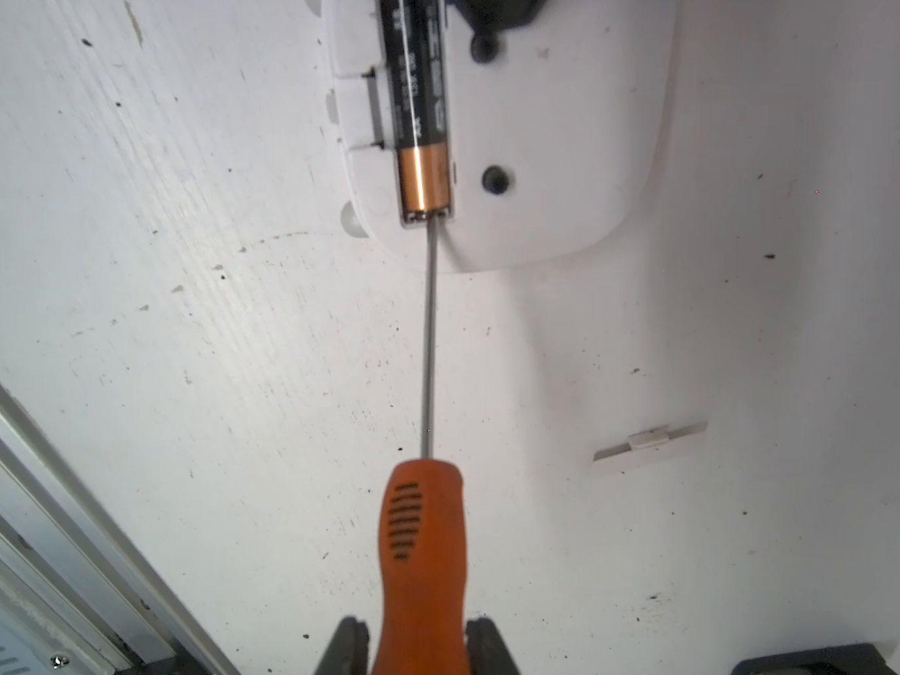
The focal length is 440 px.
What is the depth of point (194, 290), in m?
0.173
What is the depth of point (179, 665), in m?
0.280
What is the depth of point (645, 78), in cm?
12.8
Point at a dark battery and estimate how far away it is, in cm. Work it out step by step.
Location: (405, 47)
Edges: (392, 110), (445, 108)
Apparent size = sqrt((445 - 392)^2 + (110 - 108)^2) = 53 px
Real size: about 1.5 cm
Depth = focal length * real size / apparent size = 440 * 1.5 / 53 = 12.5 cm
